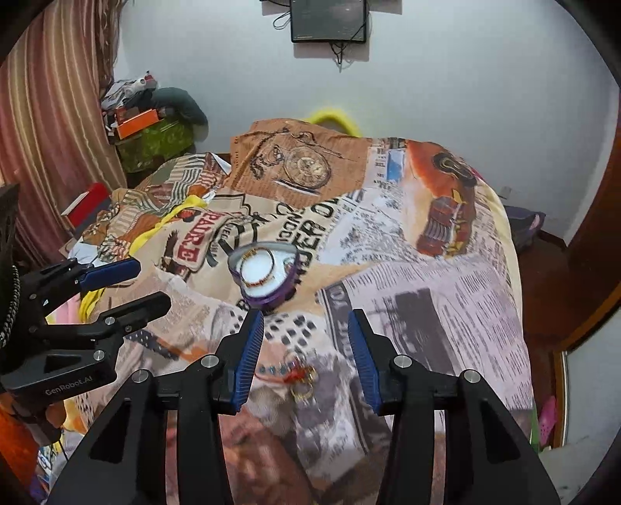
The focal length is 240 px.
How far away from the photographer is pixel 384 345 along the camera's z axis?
0.086 m

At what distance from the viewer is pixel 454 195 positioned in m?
0.485

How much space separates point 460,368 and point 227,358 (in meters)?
0.252

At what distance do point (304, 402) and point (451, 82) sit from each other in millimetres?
1453

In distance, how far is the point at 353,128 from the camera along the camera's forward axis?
1.225m

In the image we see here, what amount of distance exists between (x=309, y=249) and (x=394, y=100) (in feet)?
3.856

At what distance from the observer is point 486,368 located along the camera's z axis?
0.631 feet

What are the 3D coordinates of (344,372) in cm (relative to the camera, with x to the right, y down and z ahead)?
(3.9, 10.7, 20.2)

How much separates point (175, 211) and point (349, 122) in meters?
1.095

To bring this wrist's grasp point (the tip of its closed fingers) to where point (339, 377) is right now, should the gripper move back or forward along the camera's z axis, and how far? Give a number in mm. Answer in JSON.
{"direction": "forward", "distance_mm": 69}

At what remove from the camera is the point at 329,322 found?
0.792 feet

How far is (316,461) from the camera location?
0.131 m

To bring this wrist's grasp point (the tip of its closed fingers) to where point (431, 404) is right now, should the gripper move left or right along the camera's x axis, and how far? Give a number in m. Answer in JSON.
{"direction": "right", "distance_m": 0.037}

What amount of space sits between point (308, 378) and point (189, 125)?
5.967 feet

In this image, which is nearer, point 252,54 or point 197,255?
point 197,255

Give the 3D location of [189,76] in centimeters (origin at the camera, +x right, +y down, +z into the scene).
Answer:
(-78.0, -124.3, 116.7)

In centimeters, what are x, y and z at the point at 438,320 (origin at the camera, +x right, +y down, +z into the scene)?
(16.5, 7.7, 25.0)

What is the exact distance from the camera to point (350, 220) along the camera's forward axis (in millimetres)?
416

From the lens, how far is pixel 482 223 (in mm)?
421

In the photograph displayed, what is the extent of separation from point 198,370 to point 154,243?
1.370ft

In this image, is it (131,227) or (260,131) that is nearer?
(260,131)

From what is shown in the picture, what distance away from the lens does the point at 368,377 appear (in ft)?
0.253

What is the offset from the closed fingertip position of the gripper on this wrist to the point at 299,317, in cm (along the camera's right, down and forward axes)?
(-0.4, 2.8, 11.9)

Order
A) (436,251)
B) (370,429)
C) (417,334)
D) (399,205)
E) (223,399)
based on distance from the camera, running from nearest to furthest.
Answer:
(223,399), (370,429), (417,334), (436,251), (399,205)

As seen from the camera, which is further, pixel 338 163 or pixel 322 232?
pixel 338 163

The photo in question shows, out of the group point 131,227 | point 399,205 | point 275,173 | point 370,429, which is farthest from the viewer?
point 131,227

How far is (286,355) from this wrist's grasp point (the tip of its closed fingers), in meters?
0.108
